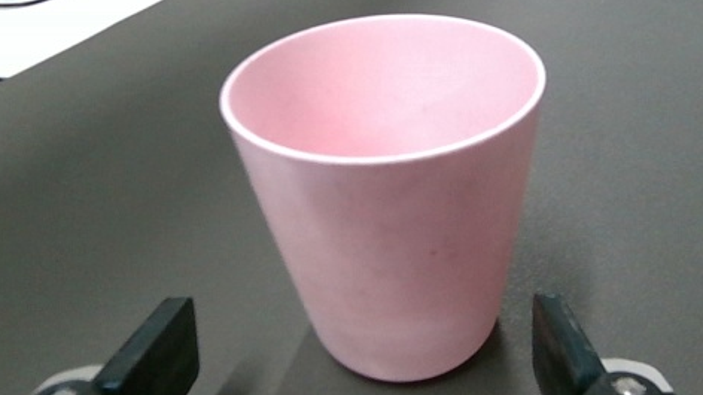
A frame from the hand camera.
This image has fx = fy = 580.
The sideways correction needed to align the end effector with the cup is 0.7 cm to the right.
As shown by the wrist cam, the gripper reaches the cup in aim by moving up.
